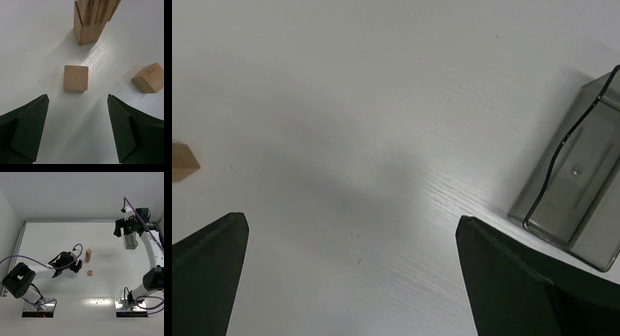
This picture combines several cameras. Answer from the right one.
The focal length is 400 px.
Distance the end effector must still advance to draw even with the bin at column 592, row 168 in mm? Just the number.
171
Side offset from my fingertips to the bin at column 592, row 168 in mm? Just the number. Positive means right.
236
